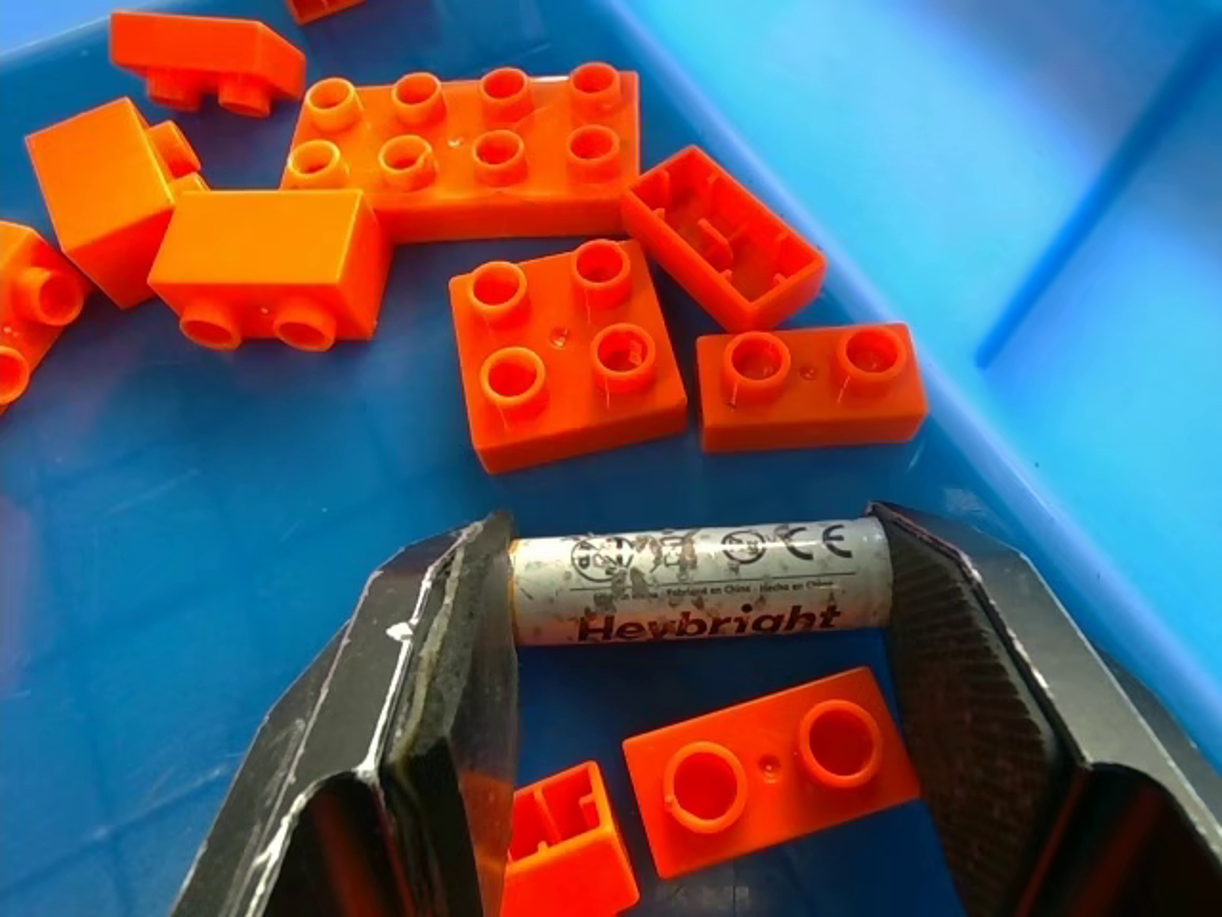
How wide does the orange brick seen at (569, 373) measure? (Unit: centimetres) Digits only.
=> 3.0
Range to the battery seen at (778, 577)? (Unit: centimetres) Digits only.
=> 9.2
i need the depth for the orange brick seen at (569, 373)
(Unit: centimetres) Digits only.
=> 10.8
